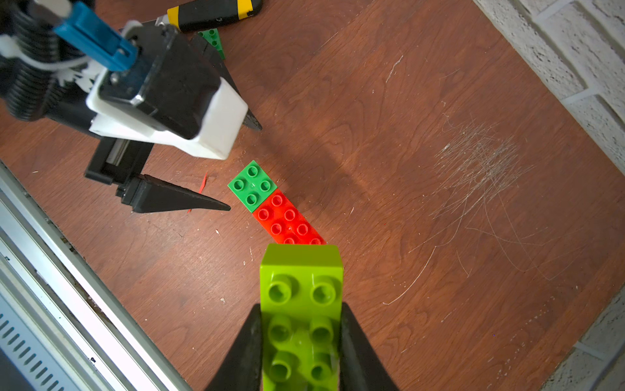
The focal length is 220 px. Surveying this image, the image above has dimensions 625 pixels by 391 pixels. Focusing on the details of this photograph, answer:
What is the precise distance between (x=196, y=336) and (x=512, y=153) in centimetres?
56.1

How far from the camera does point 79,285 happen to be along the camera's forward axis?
0.305 m

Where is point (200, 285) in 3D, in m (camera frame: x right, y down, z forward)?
(-0.145, 0.125, 0.313)

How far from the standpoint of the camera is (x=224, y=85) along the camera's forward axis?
0.363ft

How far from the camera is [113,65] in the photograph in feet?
0.286

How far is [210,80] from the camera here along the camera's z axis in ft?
0.346

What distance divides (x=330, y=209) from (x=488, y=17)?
1.364 ft

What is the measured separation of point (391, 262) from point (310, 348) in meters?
0.286

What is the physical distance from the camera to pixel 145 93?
86mm

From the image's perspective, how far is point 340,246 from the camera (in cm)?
33.1

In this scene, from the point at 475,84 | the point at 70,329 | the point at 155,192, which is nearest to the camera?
the point at 155,192

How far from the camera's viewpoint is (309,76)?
336 millimetres

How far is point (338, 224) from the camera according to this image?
332 mm

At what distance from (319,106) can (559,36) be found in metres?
0.374

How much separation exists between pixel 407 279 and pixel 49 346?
1.658ft

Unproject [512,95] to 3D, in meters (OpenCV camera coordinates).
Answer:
(0.354, -0.149, 0.366)

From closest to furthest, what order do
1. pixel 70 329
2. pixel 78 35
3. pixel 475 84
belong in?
pixel 78 35, pixel 70 329, pixel 475 84

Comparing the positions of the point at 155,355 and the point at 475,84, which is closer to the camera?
the point at 155,355

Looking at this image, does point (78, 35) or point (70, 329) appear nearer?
point (78, 35)

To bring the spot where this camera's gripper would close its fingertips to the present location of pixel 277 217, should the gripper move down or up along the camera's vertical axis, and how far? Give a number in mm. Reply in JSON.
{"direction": "up", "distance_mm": 30}

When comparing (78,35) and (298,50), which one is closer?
(78,35)

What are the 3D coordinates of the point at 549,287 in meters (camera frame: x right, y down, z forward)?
(0.408, 0.147, 0.359)

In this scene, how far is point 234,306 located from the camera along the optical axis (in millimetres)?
316

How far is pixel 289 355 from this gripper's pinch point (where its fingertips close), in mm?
14

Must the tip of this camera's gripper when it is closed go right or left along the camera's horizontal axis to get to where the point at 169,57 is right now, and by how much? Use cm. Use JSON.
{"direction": "left", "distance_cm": 5.5}

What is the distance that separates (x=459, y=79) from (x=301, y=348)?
1.442ft

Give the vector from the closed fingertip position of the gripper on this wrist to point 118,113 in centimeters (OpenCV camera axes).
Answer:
(-8.1, -8.3, 0.1)
